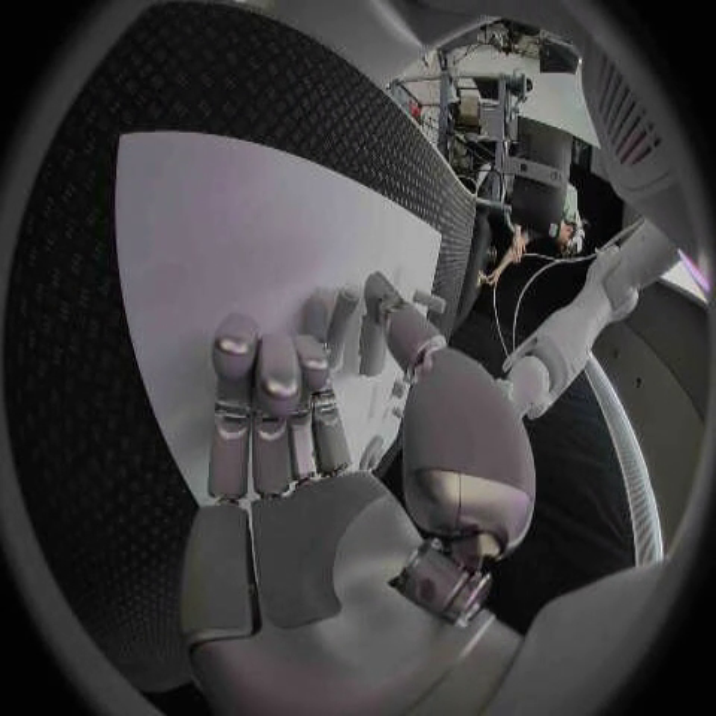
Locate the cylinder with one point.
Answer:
(375, 330)

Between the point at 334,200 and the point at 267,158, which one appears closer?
the point at 267,158

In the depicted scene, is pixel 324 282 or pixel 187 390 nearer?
pixel 187 390

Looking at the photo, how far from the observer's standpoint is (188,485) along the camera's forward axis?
88 millimetres

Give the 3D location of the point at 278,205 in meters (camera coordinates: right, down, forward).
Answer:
(-0.040, -0.066, 0.092)

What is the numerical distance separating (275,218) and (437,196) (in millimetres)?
274

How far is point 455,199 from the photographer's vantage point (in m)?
0.326

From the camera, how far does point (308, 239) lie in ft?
0.373

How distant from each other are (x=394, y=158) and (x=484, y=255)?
152.1 cm

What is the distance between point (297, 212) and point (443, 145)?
1.254 metres

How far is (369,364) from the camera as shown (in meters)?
0.170

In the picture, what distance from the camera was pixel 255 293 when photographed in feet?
0.325

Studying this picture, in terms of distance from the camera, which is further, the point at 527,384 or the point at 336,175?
the point at 527,384

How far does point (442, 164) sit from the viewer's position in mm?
240

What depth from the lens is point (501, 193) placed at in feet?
2.672

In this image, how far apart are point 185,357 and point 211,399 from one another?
0.025m

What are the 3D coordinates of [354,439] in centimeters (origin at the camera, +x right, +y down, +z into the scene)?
(0.3, 9.0, 26.1)

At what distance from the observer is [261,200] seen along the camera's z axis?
0.275 feet
